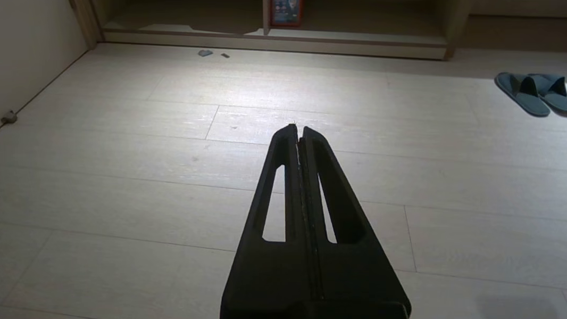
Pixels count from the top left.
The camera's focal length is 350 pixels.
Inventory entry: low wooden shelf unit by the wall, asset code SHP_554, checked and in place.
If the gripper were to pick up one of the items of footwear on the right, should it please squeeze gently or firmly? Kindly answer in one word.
Gently

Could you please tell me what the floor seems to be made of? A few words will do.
Pale wood or wood-look planks

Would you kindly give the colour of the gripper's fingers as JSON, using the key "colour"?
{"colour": "black"}

Let me know the depth of the surface at [447, 106]. [feet] Answer in JSON.
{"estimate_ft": 4.3}

What's farther from the viewpoint: the surface at [38, 97] or the surface at [251, 25]? Answer in JSON.
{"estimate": "surface at [251, 25]"}

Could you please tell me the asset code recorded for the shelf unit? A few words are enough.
SHP_554

camera to the slippers seen at [533, 93] distance pls
[feet] Answer in JSON.
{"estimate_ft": 4.4}

